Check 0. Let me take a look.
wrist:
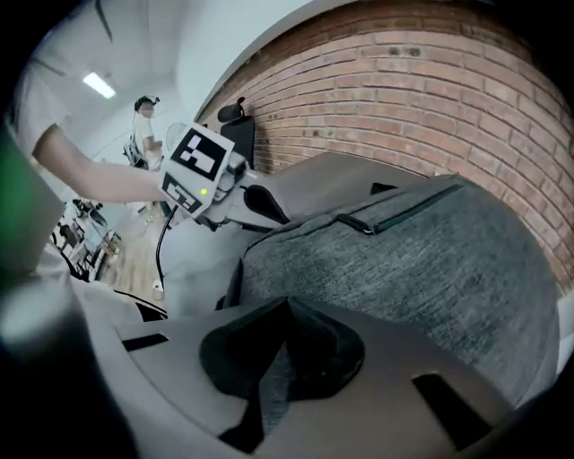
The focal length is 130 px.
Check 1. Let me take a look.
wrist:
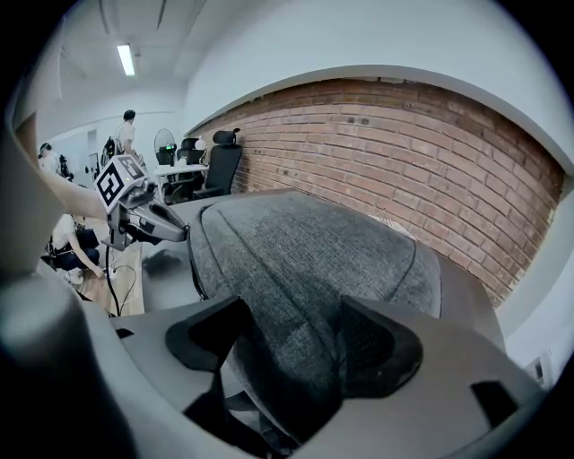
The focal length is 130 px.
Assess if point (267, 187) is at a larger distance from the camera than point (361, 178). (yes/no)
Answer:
Yes.
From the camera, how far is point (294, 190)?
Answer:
It's about 85 cm away.
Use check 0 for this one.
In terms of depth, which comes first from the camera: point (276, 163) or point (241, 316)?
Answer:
That would be point (241, 316).
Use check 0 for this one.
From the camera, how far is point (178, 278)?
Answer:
Somewhere near 22 cm.
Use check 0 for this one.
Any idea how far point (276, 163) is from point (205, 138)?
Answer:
Approximately 106 cm.
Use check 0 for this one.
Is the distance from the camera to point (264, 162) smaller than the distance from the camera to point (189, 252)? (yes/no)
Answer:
No.
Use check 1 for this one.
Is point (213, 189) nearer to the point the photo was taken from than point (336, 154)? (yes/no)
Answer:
No.
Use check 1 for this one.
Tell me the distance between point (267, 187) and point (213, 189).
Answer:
Estimated: 45 cm.
